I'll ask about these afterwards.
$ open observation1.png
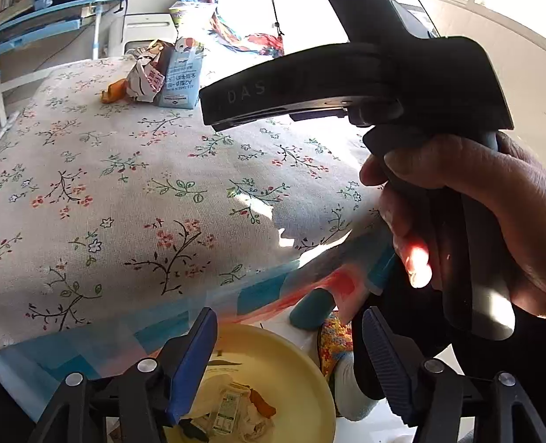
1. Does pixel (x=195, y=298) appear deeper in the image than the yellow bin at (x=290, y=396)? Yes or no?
no
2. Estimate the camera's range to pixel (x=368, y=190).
Approximately 23.2 cm.
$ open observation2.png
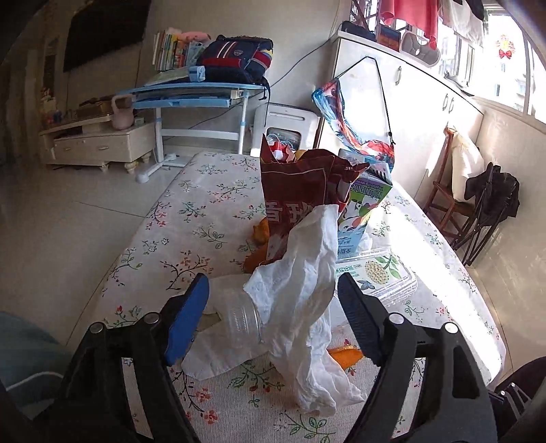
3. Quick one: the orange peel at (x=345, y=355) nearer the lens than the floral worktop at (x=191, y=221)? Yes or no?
yes
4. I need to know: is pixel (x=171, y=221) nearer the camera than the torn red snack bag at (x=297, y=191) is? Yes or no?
no
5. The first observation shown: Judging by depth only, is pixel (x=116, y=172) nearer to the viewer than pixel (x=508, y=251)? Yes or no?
no
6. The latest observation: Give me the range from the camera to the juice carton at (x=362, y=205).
The depth is 13.6 cm.
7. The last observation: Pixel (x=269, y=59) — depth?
About 78.5 cm.
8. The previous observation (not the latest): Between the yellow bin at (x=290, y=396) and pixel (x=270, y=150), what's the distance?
Just about 32.6 cm.
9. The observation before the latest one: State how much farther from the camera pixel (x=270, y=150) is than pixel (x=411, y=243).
Around 13.3 cm deeper.
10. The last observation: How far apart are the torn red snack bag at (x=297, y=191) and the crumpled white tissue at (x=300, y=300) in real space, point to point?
Roughly 7.5 cm.
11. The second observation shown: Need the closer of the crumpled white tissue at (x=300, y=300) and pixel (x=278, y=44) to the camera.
The crumpled white tissue at (x=300, y=300).
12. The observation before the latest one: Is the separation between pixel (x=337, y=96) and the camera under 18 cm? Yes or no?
yes
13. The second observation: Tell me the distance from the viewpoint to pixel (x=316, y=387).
It's 9.0 cm away.
